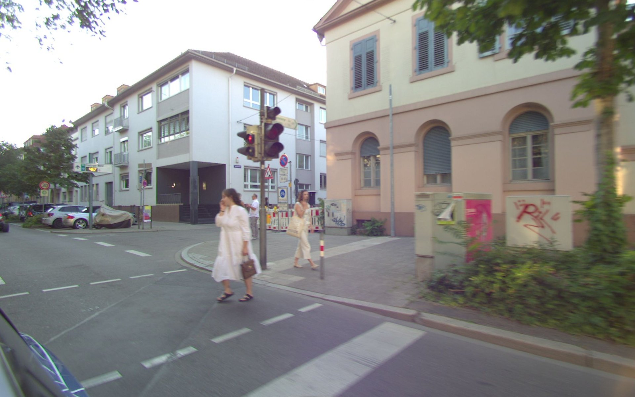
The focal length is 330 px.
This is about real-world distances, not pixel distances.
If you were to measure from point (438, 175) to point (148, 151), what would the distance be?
2297 centimetres

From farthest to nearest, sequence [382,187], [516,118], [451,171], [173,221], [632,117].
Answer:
1. [173,221]
2. [382,187]
3. [451,171]
4. [516,118]
5. [632,117]

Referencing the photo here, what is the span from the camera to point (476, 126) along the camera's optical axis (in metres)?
10.2

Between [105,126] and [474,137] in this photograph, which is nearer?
[474,137]

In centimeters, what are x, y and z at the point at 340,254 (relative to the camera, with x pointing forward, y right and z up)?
(972, 83, -162)

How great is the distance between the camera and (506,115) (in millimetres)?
9657

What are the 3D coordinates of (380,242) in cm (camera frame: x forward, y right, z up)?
(1198, 245, -157)

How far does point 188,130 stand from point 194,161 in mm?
2559

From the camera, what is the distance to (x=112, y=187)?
31.7 m

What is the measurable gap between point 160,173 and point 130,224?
7.08 metres

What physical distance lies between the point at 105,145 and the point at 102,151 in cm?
89

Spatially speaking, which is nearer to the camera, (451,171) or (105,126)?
(451,171)

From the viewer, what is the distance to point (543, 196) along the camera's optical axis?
923 cm

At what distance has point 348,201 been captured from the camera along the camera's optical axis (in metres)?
13.3

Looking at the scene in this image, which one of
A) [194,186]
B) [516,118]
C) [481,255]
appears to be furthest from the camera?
[194,186]

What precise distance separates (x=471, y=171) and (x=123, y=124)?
30187mm

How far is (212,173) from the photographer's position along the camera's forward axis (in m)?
24.3

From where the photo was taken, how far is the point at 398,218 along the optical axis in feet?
38.7

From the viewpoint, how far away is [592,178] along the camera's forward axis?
27.4ft

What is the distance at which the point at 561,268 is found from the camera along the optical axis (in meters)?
4.77

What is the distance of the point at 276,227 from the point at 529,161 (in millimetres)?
11064

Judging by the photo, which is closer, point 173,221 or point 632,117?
point 632,117

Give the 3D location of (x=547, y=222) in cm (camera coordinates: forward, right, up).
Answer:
(671, 479, -50)
